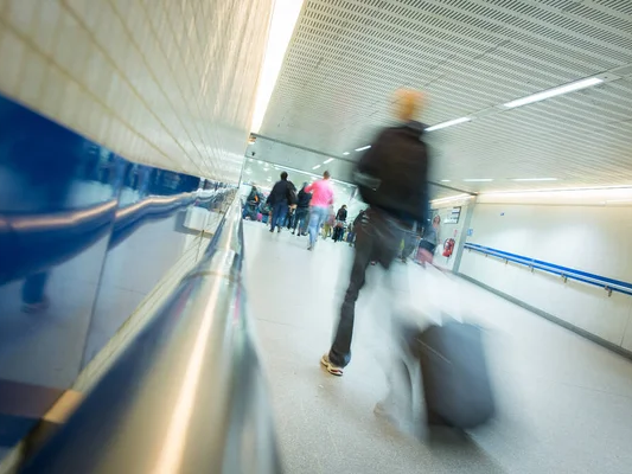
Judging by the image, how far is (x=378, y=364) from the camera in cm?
296

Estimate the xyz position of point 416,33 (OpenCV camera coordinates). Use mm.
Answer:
(1162, -2343, 4732)

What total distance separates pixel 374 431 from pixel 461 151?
8434 mm

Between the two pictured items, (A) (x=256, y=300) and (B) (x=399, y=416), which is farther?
(A) (x=256, y=300)

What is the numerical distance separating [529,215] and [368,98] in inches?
266

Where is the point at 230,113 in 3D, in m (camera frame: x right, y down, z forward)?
(-0.69, -1.00, 3.29)

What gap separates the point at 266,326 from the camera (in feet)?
10.6

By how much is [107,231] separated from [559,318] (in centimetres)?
1022

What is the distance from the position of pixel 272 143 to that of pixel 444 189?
23.4 ft

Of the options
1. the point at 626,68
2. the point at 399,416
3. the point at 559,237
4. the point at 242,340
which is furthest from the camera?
the point at 559,237

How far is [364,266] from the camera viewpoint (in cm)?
263

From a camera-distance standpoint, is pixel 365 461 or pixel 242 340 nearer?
pixel 242 340

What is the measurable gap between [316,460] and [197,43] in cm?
167

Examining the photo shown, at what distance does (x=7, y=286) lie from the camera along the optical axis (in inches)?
17.8

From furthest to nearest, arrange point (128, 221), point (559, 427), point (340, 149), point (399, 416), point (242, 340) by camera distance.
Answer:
point (340, 149)
point (559, 427)
point (399, 416)
point (128, 221)
point (242, 340)

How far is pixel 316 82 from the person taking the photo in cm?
736

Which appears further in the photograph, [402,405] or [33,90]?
[402,405]

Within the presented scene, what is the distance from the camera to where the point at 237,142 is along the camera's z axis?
605 cm

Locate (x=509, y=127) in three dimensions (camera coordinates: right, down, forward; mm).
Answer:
(3282, -1862, 6979)

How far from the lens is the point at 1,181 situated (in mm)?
393

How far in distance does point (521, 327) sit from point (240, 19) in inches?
262

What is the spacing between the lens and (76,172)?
0.56m

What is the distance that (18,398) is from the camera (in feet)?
1.82
